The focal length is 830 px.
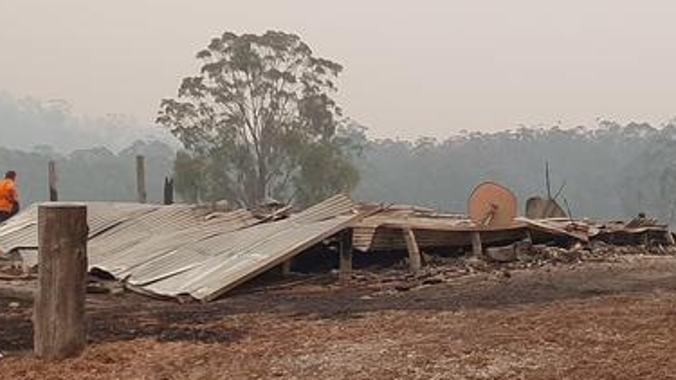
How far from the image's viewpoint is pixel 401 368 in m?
5.92

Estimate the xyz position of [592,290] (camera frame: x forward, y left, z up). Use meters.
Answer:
(10.36, -3.03, -1.21)

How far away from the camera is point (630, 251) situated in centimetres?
1577

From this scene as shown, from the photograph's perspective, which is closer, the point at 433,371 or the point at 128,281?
the point at 433,371

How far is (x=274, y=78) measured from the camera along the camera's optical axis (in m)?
47.5

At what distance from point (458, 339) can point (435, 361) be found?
858mm

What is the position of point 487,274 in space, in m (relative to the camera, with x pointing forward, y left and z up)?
(12.61, -2.20, -1.26)

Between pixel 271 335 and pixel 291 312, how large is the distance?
1.60 m

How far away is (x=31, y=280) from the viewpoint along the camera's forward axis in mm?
12444

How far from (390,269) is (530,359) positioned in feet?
24.5

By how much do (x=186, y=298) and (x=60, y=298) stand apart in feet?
14.2

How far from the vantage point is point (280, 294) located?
11.3 meters

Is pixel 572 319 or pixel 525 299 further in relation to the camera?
pixel 525 299

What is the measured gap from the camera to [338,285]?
40.0 feet

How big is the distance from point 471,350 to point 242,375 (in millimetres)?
1733

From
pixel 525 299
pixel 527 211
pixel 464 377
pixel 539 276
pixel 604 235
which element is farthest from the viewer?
pixel 527 211

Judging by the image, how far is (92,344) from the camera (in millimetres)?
7312

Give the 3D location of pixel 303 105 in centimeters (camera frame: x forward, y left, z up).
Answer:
(4752, 200, 487)

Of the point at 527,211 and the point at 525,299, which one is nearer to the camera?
the point at 525,299

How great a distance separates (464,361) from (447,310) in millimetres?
2788

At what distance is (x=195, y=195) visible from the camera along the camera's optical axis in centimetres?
4394

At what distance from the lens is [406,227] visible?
43.1ft

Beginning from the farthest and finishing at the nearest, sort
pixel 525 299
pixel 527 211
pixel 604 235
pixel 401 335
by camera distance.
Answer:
1. pixel 527 211
2. pixel 604 235
3. pixel 525 299
4. pixel 401 335
